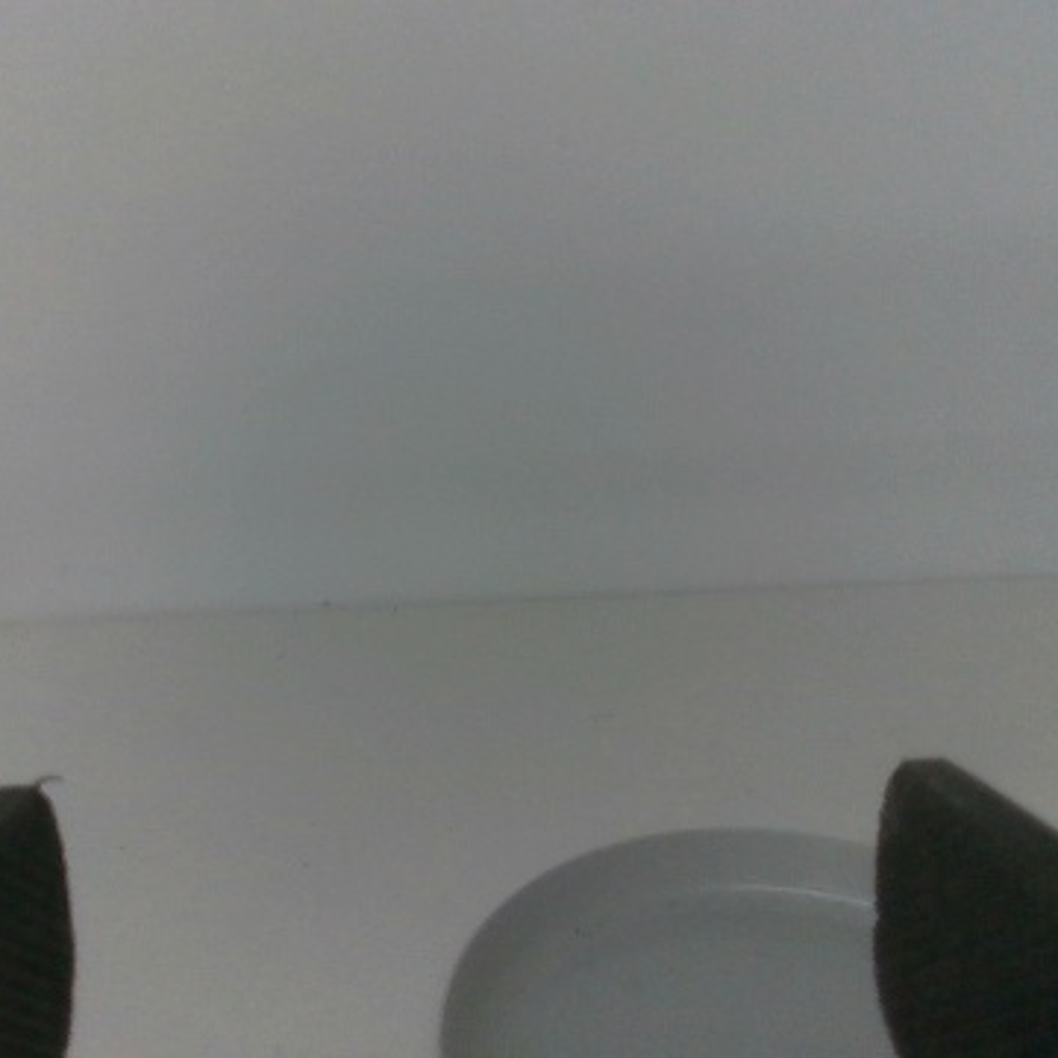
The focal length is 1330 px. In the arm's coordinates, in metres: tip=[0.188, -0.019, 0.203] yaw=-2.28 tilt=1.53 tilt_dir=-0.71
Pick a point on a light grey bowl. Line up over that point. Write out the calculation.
Light grey bowl: at (680, 944)
Where the gripper would land: below the image
Gap right in the image ≈ 0.076 m
Gap up in the image ≈ 0.232 m
Image right, in the arm's axes = (cos(yaw), sin(yaw)) = (cos(-2.28), sin(-2.28)) = (-0.651, -0.759)
Image up, in the arm's axes = (-sin(yaw), cos(yaw)) = (0.759, -0.651)
Move = gap right * image right + gap up * image up = 0.076 * (-0.651, -0.759) + 0.232 * (0.759, -0.651) = (0.127, -0.209) m
New position = tip + move = (0.188, -0.019) + (0.127, -0.209) = (0.315, -0.228) m
Length of the move = sqrt(0.127^2 + (-0.209)^2) = 0.245 m
Already lined up (within 0.02 m)? 0.245 >= 0.02, so no
